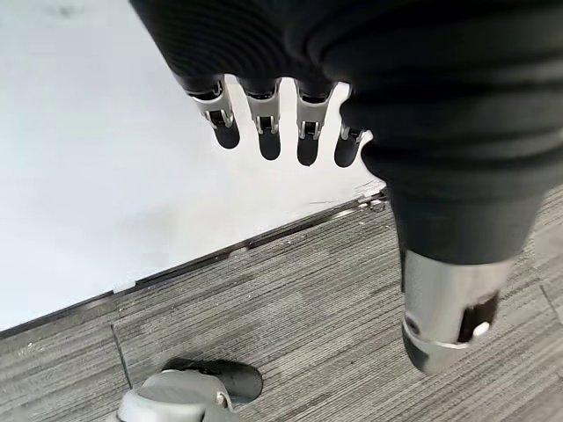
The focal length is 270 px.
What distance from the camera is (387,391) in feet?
1.748

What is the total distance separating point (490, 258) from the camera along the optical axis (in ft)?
0.187

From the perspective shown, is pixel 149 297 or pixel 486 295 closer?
pixel 486 295

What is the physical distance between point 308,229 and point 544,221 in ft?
1.845

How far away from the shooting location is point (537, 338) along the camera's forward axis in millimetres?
583

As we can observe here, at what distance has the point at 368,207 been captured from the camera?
61.7 cm

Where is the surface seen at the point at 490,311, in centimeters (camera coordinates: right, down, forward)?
(4.8, 2.0, 6.5)

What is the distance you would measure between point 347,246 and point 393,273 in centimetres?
11.3

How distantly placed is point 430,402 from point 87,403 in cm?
62.3

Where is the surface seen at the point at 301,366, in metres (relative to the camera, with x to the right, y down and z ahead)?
(0.026, 0.269, 0.532)

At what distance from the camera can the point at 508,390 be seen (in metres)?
0.553

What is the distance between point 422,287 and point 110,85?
0.577 feet

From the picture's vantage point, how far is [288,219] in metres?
0.509

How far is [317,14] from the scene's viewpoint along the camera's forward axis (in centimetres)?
4.8

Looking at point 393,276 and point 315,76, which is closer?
point 315,76

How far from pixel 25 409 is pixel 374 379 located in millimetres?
622

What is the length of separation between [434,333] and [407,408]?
1.934 ft

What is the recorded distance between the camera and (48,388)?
1.561 feet

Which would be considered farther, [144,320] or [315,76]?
[144,320]

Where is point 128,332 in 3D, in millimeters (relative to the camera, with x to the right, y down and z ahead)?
(-291, 195, 507)

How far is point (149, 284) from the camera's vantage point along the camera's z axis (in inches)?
19.25
